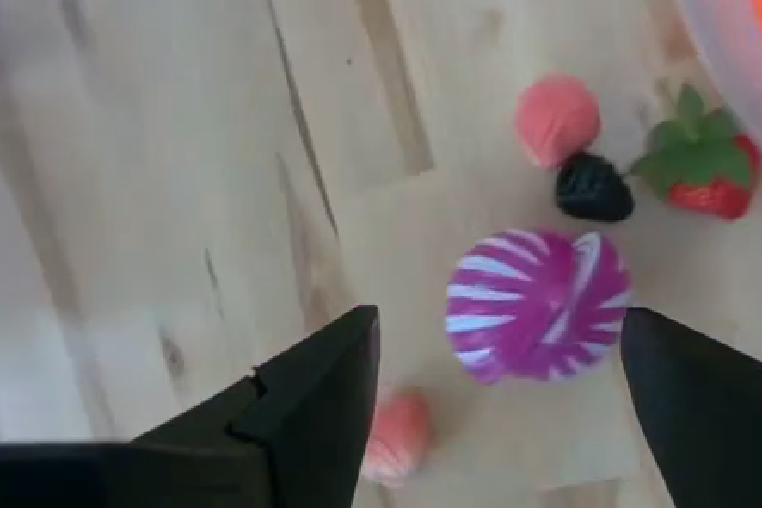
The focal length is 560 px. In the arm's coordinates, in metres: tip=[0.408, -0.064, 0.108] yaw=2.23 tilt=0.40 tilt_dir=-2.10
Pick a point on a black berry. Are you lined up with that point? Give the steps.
Black berry: pixel (592, 186)
Spot straight below the gripper: (516, 301)
Gap right in the image: about 0.024 m
Gap up in the image: about 0.034 m
Image right, in the arm's axes = (cos(yaw), sin(yaw)) = (cos(2.23), sin(2.23)) = (-0.612, 0.790)
Image up, in the arm's axes = (-sin(yaw), cos(yaw)) = (-0.790, -0.612)
Move = gap right * image right + gap up * image up = 0.024 * (-0.612, 0.790) + 0.034 * (-0.790, -0.612) = (-0.042, -0.002) m
Goal = tip + move = (0.408, -0.064) + (-0.042, -0.002) = (0.366, -0.066) m
Distance to move = sqrt((-0.042)^2 + (-0.002)^2) = 0.042 m
Lined up (within 0.02 m)? 0.042 >= 0.02, so no
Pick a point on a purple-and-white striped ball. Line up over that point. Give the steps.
Purple-and-white striped ball: pixel (537, 305)
Spot straight below the gripper: (516, 301)
Gap right in the image: about 0.007 m
Gap up in the image: about -0.001 m
Image right, in the arm's axes = (cos(yaw), sin(yaw)) = (cos(2.23), sin(2.23)) = (-0.612, 0.790)
Image up, in the arm's axes = (-sin(yaw), cos(yaw)) = (-0.790, -0.612)
Move = gap right * image right + gap up * image up = 0.007 * (-0.612, 0.790) + (-0.001) * (-0.790, -0.612) = (-0.003, 0.006) m
Goal = tip + move = (0.408, -0.064) + (-0.003, 0.006) = (0.405, -0.058) m
Distance to move = sqrt((-0.003)^2 + 0.006^2) = 0.007 m
Lined up to begin with (within 0.02 m)? 0.007 < 0.02, so yes
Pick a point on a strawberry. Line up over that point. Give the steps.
Strawberry: pixel (706, 173)
Spot straight below the gripper: (516, 301)
Gap right in the image: about 0.057 m
Gap up in the image: about 0.038 m
Image right, in the arm's axes = (cos(yaw), sin(yaw)) = (cos(2.23), sin(2.23)) = (-0.612, 0.790)
Image up, in the arm's axes = (-sin(yaw), cos(yaw)) = (-0.790, -0.612)
Move = gap right * image right + gap up * image up = 0.057 * (-0.612, 0.790) + 0.038 * (-0.790, -0.612) = (-0.065, 0.022) m
Goal = tip + move = (0.408, -0.064) + (-0.065, 0.022) = (0.343, -0.042) m
Distance to move = sqrt((-0.065)^2 + 0.022^2) = 0.069 m
Lined up to begin with (within 0.02 m)? 0.069 >= 0.02, so no
